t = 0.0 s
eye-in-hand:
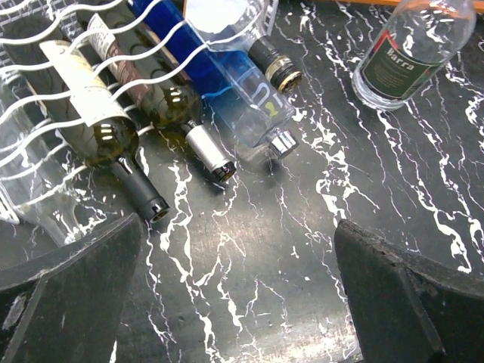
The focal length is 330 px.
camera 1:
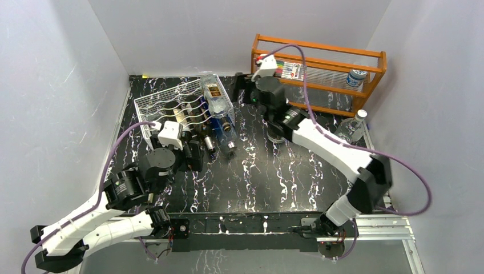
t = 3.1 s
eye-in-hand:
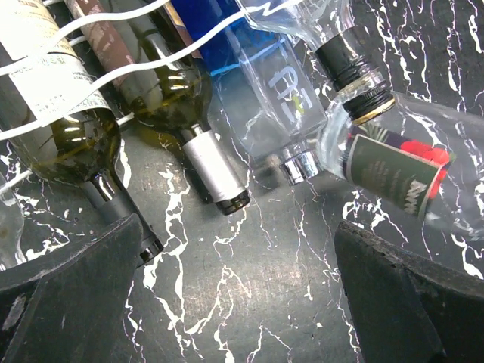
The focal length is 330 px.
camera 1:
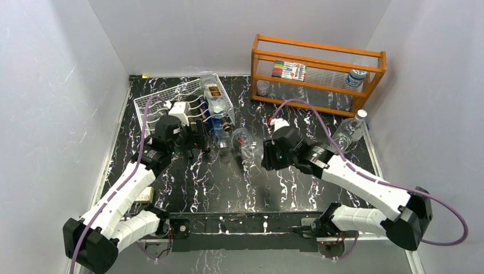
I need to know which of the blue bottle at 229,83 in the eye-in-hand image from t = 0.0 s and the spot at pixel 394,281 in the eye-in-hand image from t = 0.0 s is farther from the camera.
the blue bottle at 229,83 in the eye-in-hand image from t = 0.0 s
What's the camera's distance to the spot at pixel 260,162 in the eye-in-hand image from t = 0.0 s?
44 centimeters
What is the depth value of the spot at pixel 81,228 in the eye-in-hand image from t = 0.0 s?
39 centimeters
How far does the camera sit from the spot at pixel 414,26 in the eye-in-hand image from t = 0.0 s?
38 centimeters
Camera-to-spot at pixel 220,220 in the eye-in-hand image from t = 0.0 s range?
41 centimeters
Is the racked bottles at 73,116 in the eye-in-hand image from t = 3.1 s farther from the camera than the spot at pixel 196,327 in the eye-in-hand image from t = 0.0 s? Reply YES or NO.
NO
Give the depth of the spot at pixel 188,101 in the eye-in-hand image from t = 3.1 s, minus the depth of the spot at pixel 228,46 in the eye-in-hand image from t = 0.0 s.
-9 centimeters
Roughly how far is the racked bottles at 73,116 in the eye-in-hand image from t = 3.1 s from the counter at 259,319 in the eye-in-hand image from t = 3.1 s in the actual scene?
24 centimeters
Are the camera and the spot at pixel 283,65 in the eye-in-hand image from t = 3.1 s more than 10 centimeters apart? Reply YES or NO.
YES
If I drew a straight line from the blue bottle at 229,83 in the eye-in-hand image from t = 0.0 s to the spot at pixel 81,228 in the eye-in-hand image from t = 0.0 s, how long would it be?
25 centimeters
